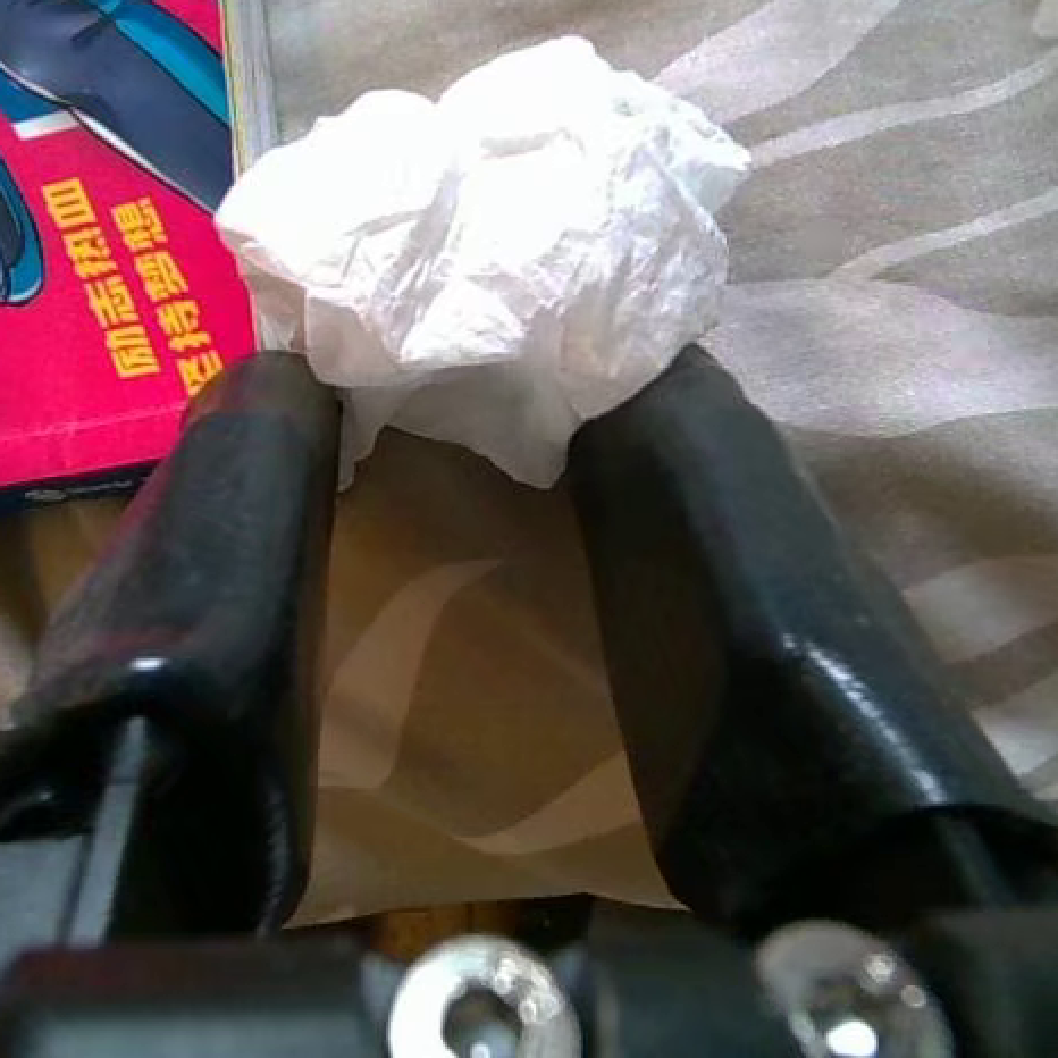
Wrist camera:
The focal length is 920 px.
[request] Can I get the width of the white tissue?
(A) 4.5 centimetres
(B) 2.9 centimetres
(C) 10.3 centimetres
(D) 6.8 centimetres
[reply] A
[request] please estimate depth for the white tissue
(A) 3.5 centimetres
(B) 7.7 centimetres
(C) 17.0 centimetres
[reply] B
